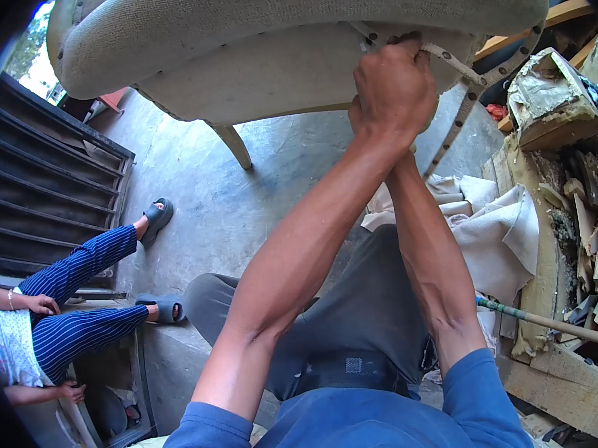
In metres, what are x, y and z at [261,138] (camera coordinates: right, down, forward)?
(-0.158, -0.352, 0.899)

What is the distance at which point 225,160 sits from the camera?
911 mm

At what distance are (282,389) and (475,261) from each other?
2.032ft

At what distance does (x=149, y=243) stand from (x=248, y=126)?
0.677 m

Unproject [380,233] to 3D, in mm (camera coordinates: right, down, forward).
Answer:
(156, 19, 419)

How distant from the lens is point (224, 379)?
161mm

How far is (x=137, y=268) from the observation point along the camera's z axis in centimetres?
88.0

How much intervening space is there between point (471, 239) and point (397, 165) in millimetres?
467

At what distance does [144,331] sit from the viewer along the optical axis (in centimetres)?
65.9

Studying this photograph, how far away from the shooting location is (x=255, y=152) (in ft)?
2.918

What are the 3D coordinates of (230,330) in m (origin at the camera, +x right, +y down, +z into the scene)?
(-0.070, 0.105, 0.202)

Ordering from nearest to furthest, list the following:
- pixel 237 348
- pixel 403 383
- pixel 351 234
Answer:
pixel 237 348 < pixel 403 383 < pixel 351 234

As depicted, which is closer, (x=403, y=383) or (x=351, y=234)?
(x=403, y=383)

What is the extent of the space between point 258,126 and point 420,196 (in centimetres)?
83.9

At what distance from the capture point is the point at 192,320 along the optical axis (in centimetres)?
36.1

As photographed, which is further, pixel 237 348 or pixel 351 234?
pixel 351 234

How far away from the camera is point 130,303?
0.800 m

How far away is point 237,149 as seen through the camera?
2.409ft

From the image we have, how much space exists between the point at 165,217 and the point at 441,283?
982 mm

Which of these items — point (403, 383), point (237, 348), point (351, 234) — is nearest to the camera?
point (237, 348)

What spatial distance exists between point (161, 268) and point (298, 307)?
0.882 m

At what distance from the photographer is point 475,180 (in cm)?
61.5
